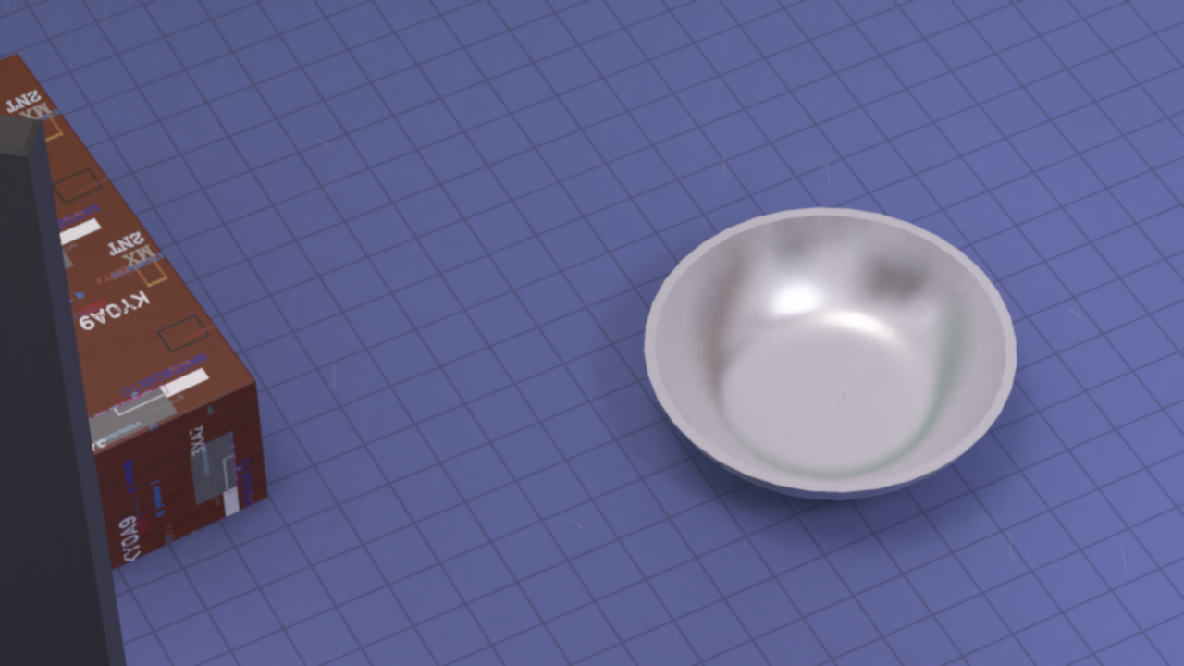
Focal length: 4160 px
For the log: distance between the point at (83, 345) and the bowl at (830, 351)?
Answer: Around 21.7 cm
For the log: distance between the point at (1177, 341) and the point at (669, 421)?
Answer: Around 15.1 cm
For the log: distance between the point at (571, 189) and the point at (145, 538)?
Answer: Around 18.1 cm
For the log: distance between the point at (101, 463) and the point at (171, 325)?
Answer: Around 4.8 cm
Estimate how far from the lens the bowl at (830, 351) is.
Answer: Around 120.2 cm
